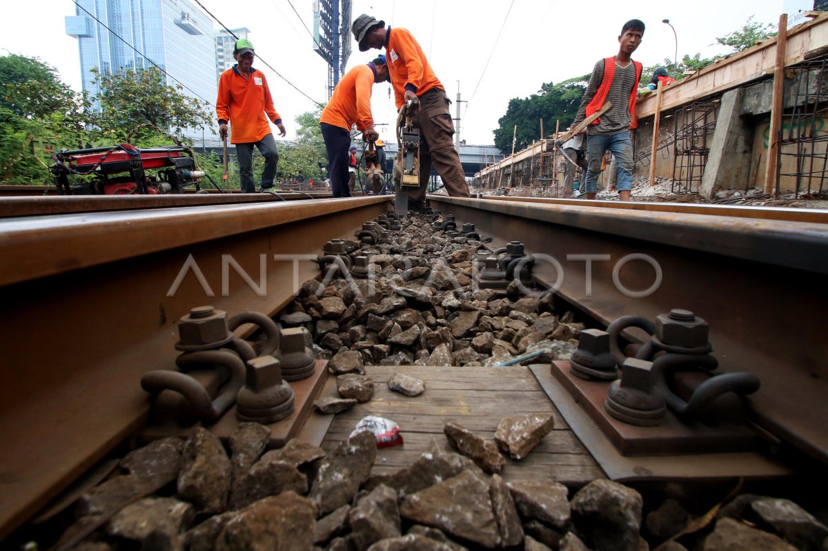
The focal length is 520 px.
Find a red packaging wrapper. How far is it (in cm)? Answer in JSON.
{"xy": [380, 430], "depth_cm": 64.4}
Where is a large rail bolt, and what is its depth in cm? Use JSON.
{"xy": [636, 396], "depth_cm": 62.9}
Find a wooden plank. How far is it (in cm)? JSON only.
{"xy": [471, 413], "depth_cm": 70.6}
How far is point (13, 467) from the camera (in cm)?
48.9
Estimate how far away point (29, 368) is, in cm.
56.5
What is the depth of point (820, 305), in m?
0.627
